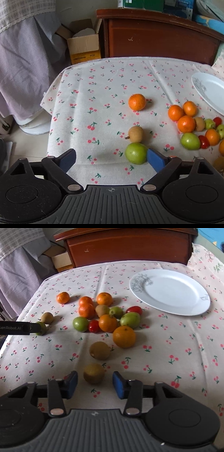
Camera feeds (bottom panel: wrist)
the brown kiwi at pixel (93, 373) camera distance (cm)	15.6
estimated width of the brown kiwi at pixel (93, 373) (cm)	2.8
